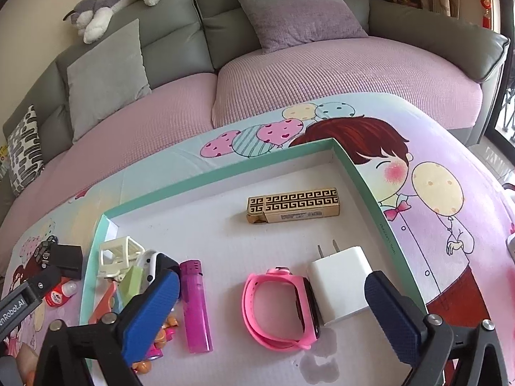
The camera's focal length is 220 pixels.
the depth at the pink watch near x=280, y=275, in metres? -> Approximately 0.152 metres.
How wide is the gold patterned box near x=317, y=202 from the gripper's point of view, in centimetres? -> It's about 2.4 centimetres across.
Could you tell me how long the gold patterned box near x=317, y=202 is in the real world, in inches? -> 3.1 inches or so.
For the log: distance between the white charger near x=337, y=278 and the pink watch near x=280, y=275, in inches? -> About 1.6 inches.
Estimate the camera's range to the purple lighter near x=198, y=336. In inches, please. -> It's about 5.6 inches away.
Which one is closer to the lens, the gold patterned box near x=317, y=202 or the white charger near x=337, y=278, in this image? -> The white charger sits closer.
